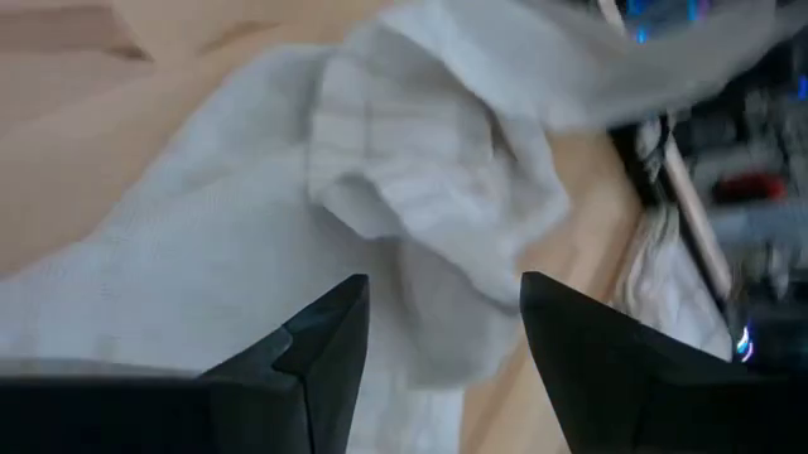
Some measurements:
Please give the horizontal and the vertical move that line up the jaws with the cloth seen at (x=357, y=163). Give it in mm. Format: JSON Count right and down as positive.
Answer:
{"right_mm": -33, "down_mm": -14}
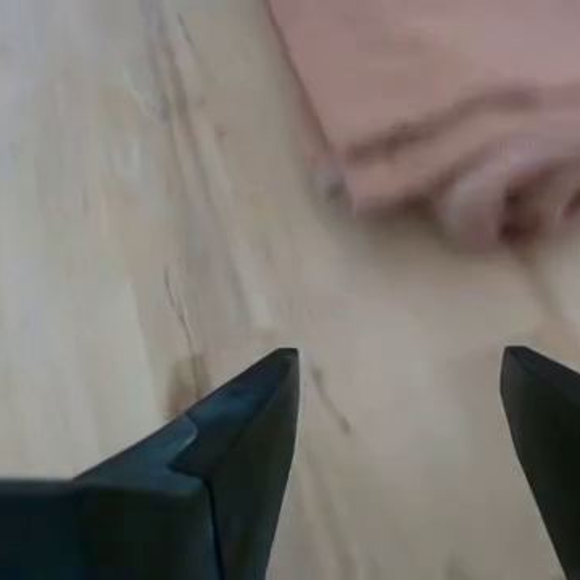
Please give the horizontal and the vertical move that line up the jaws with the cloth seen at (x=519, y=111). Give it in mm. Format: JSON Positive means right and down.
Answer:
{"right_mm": 46, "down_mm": -50}
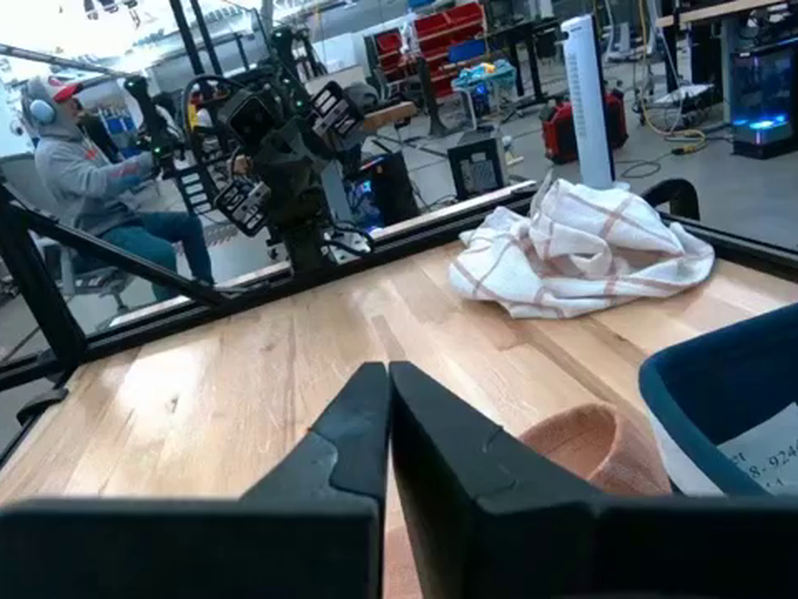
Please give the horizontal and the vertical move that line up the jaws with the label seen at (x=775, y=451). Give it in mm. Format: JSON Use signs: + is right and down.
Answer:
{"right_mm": 141, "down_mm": 58}
